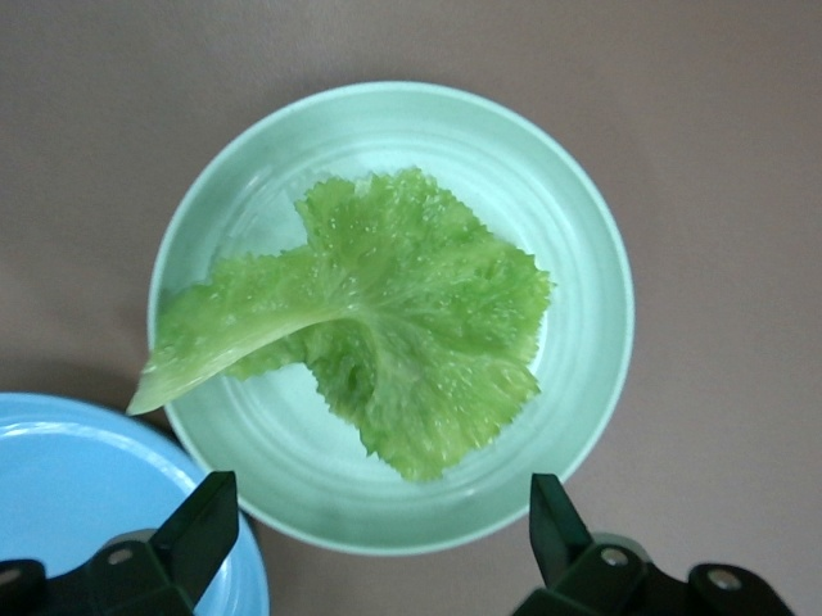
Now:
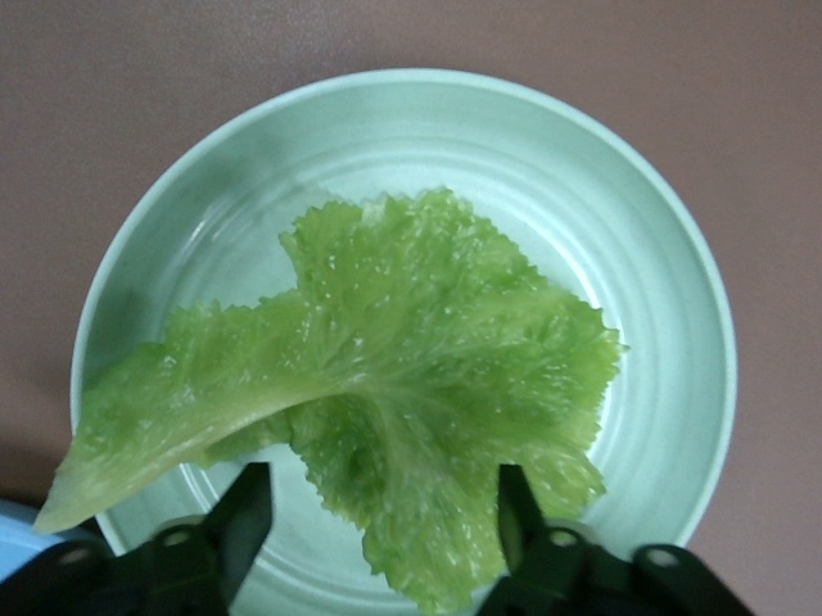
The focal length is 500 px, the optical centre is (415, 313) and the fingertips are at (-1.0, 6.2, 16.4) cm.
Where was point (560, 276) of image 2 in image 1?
[505, 233]
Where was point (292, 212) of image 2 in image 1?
[303, 186]
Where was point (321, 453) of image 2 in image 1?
[328, 370]
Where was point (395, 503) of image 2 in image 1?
[382, 396]
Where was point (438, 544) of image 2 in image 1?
[416, 431]
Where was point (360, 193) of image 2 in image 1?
[353, 172]
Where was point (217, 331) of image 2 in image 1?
[250, 274]
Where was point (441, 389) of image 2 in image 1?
[415, 316]
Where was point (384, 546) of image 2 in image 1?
[375, 429]
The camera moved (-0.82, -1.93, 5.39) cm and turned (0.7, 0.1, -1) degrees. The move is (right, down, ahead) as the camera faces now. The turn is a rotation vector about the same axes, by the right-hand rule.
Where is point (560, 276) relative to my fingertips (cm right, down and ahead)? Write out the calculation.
Match in image 1: (505, 233)
Lens distortion: small
Without the rotation = (505, 233) rotated by (-0.7, -0.1, 1) degrees = (505, 241)
Parallax in x = 505 - 560 = -55 px
Pixels from centre = 505 - 415 = 90 px
Depth = (focal length × move right - pixels from centre × move ahead) / parallax = (500 × (-0.82) - 90 × 5.39) / (-55) = (-410 - 485.1) / (-55) = -895.1 / (-55) = 16.3 cm
Right of the camera = (x - centre x) × depth / focal length = (560 - 415) × 16.3 / 500 = 4.7 cm
Down from the camera = (y - centre y) × depth / focal length = (276 - 313) × 16.3 / 500 = -1.2 cm
Offset = (right, down, depth) - fingertips = (4.7, -1.2, 16.3) - (-1.0, 6.2, 16.4) = (5.7, -7.4, -0.1) cm
Is that point where the fingertips would close? no
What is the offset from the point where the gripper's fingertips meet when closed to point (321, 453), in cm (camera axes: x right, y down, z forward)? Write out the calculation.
Match in image 1: (328, 370)
Lens distortion: small
Without the rotation = (328, 370) rotated by (-0.7, -0.1, 1) degrees = (326, 375)
Parallax in y = 375 - 453 = -78 px
Pixels from centre = 375 - 313 = 62 px
Depth = (focal length × move down - pixels from centre × move ahead) / parallax = (500 × (-1.93) - 62 × 5.39) / (-78) = (-965 - 334.18) / (-78) = -1299.18 / (-78) = 16.7 cm
Right of the camera = (x - centre x) × depth / focal length = (321 - 415) × 16.7 / 500 = -3.1 cm
Down from the camera = (y - centre y) × depth / focal length = (453 - 313) × 16.7 / 500 = 4.7 cm
Offset = (right, down, depth) - fingertips = (-3.1, 4.7, 16.7) - (-1.0, 6.2, 16.4) = (-2.1, -1.5, 0.3) cm
Is that point where the fingertips would close? maybe
